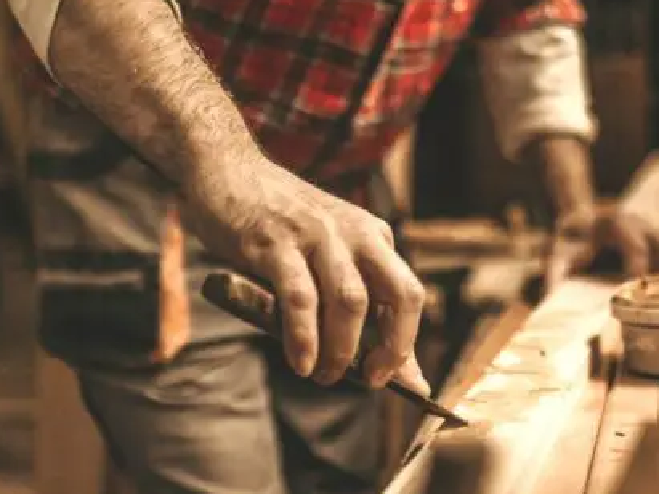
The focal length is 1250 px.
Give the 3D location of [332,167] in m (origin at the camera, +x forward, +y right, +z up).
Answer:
(1.87, 0.01, 0.12)

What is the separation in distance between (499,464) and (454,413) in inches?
6.2

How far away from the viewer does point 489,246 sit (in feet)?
9.25

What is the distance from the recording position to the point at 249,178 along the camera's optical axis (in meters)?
1.09

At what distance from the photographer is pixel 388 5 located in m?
1.72

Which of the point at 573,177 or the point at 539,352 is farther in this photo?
the point at 573,177

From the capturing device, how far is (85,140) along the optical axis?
1.74 m

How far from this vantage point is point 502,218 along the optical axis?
3589 millimetres

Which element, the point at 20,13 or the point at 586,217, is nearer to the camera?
the point at 20,13

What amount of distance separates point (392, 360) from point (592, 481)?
0.21 m

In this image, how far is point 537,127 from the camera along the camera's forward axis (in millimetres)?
2150

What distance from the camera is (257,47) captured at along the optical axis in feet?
5.61

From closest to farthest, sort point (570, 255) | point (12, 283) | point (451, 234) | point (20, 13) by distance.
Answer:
point (20, 13), point (570, 255), point (451, 234), point (12, 283)

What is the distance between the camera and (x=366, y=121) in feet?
5.96

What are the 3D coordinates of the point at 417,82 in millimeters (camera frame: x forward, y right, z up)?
(1896, 134, 249)

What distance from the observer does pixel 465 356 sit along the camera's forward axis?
1783 millimetres

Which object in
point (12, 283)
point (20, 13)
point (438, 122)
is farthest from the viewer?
point (12, 283)

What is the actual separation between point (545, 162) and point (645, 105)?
2006 mm

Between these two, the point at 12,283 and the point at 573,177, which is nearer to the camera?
the point at 573,177

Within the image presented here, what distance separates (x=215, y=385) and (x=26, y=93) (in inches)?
19.6

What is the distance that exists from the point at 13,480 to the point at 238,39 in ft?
9.18

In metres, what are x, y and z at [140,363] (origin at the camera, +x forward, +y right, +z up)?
(1.71, -0.25, -0.15)

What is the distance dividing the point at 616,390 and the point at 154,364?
68 centimetres
